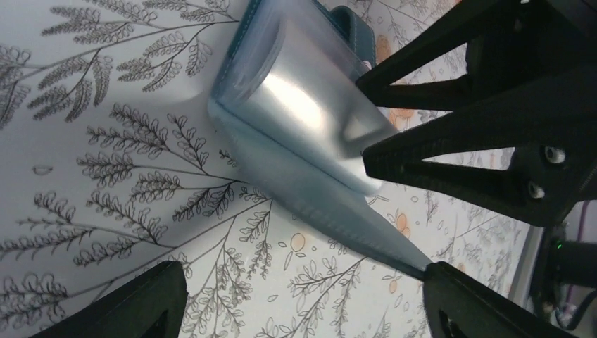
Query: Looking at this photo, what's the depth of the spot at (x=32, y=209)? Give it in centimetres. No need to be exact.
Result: The spot at (x=32, y=209) sits about 9 centimetres away.
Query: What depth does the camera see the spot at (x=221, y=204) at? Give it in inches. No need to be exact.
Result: Maybe 5 inches.
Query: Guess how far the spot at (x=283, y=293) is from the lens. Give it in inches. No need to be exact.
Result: Approximately 6 inches.
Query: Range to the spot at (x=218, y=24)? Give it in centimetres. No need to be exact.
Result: 13 centimetres from the camera.
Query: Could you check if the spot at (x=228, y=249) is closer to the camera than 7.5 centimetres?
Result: no
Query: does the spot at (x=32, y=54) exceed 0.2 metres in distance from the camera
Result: no
